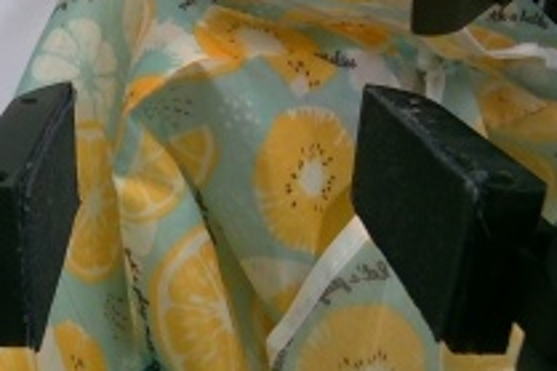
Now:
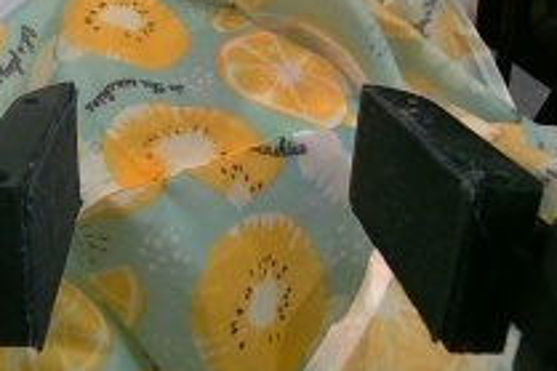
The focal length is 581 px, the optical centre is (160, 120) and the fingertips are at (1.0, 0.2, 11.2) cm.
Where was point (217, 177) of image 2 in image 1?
[284, 67]
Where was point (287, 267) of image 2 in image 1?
[332, 159]
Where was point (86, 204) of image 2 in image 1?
[177, 68]
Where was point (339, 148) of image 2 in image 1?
[384, 69]
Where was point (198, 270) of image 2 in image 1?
[265, 132]
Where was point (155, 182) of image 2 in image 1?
[236, 59]
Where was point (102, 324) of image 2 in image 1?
[178, 174]
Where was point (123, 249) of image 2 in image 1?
[206, 108]
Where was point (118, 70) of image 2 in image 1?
out of view
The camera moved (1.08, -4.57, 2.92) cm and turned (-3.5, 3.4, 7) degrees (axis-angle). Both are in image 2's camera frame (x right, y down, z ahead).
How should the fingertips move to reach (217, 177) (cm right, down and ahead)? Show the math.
Same point in image 1: (284, 67)
Lens distortion: small
Without the rotation = (284, 67) rotated by (3.5, -3.4, -7) degrees = (240, 19)
Parallax in y = 19 - 177 = -158 px
Pixels from centre = 19 - 120 = -101 px
Depth = (focal length × move down - pixels from centre × move ahead) / parallax = (581 × (-4.57) - (-101) × 2.92) / (-158) = (-2655.17 - (-294.92)) / (-158) = -2360.25 / (-158) = 14.9 cm
Right of the camera = (x - centre x) × depth / focal length = (217 - 160) × 14.9 / 581 = 1.5 cm
Down from the camera = (y - centre y) × depth / focal length = (177 - 120) × 14.9 / 581 = 1.5 cm
From the fingertips = (right, down, depth) - fingertips = (1.5, 1.5, 14.9) - (1.0, 0.2, 11.2) = (0.5, 1.3, 3.7) cm
Between the fingers? no
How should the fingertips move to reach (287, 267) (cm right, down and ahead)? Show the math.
Same point in image 1: (332, 159)
Lens distortion: small
Without the rotation = (332, 159) rotated by (3.5, -3.4, -7) degrees = (296, 104)
Parallax in y = 104 - 267 = -163 px
Pixels from centre = 104 - 120 = -16 px
Depth = (focal length × move down - pixels from centre × move ahead) / parallax = (581 × (-4.57) - (-16) × 2.92) / (-163) = (-2655.17 - (-46.72)) / (-163) = -2608.45 / (-163) = 16.0 cm
Right of the camera = (x - centre x) × depth / focal length = (287 - 160) × 16.0 / 581 = 3.5 cm
Down from the camera = (y - centre y) × depth / focal length = (267 - 120) × 16.0 / 581 = 4.0 cm
From the fingertips = (right, down, depth) - fingertips = (3.5, 4.0, 16.0) - (1.0, 0.2, 11.2) = (2.5, 3.8, 4.8) cm
Between the fingers? no
